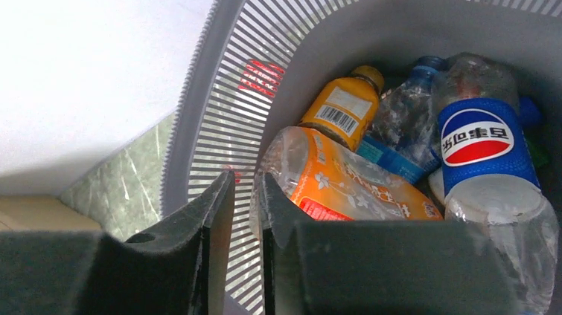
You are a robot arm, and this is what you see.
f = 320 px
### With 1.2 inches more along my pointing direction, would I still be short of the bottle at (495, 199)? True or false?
false

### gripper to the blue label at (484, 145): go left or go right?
right

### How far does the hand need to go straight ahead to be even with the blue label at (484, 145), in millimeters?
56

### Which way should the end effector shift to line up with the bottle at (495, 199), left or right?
right

